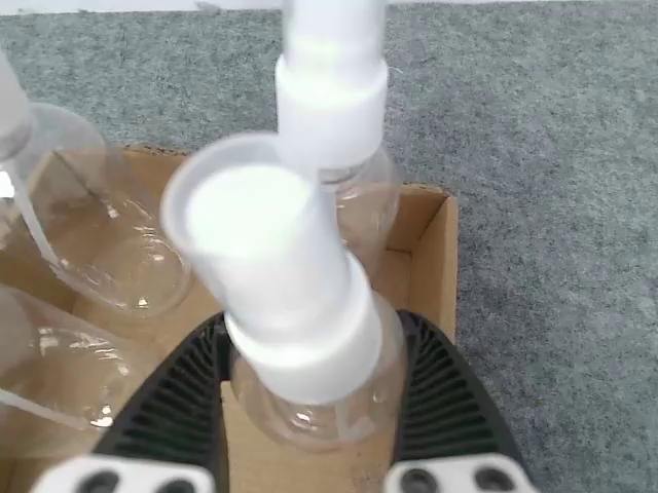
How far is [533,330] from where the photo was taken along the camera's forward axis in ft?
0.74

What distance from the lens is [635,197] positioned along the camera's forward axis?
0.25 metres

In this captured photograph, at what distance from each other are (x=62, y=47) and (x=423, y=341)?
314 millimetres

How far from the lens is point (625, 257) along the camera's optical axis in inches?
9.31

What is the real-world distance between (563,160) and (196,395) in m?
0.24

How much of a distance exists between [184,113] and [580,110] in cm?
23.7

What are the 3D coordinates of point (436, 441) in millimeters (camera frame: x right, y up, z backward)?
(18, -36, -86)

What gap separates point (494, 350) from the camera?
222mm

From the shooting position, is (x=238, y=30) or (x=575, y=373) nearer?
(x=575, y=373)

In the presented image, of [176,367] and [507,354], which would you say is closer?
[176,367]

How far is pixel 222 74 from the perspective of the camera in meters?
0.30

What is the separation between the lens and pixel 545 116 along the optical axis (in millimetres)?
272

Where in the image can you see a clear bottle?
(309, 395)

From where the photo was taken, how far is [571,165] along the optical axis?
0.26 meters

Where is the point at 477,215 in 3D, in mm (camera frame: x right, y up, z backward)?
(75, 17, -249)

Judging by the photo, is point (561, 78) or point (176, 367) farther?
point (561, 78)

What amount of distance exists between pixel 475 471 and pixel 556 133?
0.782 feet

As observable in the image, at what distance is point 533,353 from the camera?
22.2cm
